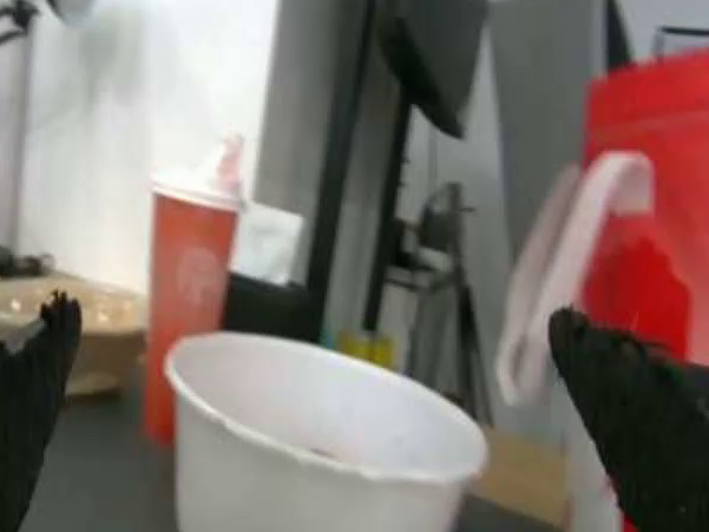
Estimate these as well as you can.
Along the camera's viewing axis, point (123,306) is 63.9 cm out.
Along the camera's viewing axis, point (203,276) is 48.8 cm out.
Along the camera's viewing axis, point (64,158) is 106.2 cm out.
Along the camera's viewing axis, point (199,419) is 32.6 cm out.
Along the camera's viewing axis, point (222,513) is 32.4 cm out.
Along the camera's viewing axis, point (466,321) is 273.4 cm out.
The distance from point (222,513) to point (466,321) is 248.1 cm.
